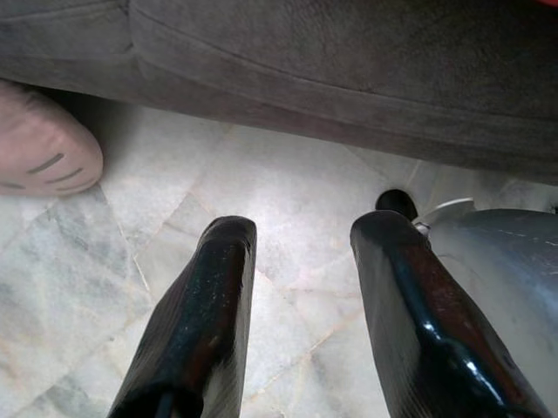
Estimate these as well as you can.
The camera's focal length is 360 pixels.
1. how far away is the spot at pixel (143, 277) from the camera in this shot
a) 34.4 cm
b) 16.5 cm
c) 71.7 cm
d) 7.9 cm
c
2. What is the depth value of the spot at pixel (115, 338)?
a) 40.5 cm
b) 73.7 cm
b
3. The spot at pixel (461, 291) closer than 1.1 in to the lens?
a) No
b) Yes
a
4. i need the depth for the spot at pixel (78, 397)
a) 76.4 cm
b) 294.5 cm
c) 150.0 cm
a
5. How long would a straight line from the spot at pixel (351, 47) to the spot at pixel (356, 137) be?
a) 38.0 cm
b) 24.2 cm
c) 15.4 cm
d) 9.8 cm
d
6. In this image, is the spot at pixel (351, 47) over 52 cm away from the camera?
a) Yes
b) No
b
